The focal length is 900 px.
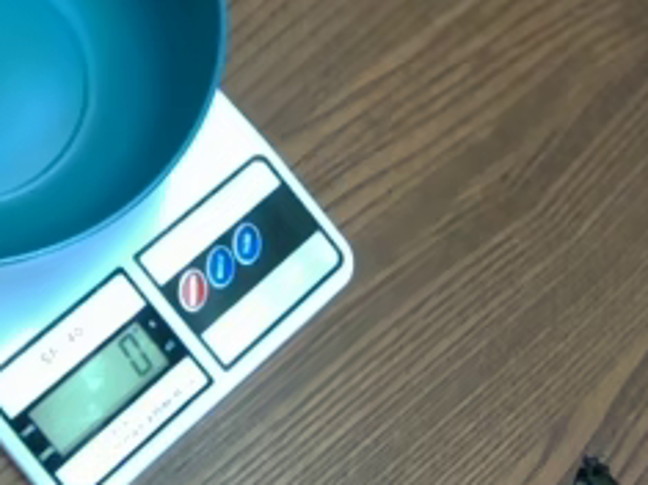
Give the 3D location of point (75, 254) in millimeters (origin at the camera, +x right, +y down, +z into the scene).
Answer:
(-91, 5, 321)

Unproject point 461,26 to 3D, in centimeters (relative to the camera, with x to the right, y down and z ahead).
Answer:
(6.1, -10.0, 43.1)

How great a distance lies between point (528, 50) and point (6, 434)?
0.290 m

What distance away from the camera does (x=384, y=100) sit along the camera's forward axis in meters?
0.407

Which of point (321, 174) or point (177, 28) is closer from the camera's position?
point (177, 28)

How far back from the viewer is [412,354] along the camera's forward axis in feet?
1.252

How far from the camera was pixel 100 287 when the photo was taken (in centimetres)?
32.2

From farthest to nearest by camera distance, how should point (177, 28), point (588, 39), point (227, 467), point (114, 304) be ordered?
point (588, 39)
point (227, 467)
point (114, 304)
point (177, 28)

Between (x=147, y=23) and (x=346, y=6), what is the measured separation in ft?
0.411

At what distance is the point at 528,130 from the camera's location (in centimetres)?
42.8

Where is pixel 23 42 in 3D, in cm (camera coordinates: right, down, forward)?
(-11.1, -7.5, 31.7)

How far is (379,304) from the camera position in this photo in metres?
0.382

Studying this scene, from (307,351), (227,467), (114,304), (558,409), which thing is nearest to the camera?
(114,304)

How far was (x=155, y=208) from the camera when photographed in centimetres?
33.7

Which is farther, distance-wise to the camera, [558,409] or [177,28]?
[558,409]

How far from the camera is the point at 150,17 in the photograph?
12.39 inches

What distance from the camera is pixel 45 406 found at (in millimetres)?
308

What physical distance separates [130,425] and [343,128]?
0.159 metres

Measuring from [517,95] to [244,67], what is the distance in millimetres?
127

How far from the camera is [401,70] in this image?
0.414 meters

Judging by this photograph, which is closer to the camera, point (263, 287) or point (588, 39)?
point (263, 287)

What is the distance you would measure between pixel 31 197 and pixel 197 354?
0.085 m

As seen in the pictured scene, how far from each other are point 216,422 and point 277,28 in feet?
0.569
